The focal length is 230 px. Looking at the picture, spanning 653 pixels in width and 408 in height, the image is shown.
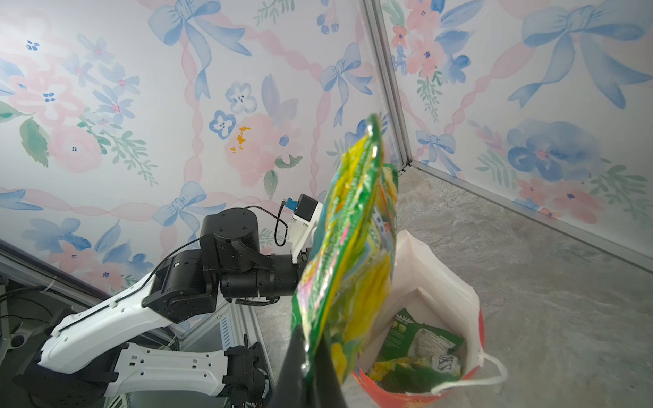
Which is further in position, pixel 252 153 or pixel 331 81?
pixel 331 81

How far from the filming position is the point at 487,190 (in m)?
0.690

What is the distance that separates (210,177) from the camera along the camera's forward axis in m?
0.585

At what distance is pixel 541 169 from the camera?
548mm

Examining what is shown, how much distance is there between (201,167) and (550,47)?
71.4cm

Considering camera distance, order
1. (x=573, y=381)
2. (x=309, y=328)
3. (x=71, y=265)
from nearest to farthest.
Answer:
(x=309, y=328)
(x=573, y=381)
(x=71, y=265)

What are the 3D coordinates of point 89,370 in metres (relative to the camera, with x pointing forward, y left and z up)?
(0.327, 0.367, -0.242)

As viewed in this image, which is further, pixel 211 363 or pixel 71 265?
pixel 71 265

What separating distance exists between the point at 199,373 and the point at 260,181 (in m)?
0.440

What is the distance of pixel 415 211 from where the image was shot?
0.730 meters

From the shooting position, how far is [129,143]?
47.0 centimetres

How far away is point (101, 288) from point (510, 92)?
105.5cm

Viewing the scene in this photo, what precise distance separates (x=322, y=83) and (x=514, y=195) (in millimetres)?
570

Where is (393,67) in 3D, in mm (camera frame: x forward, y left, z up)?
(707, -193, 376)

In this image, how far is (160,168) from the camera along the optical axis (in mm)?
520

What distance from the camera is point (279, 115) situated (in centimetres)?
61.7

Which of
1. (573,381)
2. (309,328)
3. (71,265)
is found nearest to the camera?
(309,328)

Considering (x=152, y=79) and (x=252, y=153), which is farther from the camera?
(x=252, y=153)

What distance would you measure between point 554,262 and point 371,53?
0.642m

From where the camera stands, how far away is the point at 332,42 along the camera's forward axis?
621mm

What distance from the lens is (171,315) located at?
291 mm

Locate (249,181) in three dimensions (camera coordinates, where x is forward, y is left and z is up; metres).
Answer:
(0.645, 0.222, 0.059)

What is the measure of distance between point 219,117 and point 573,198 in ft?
2.581
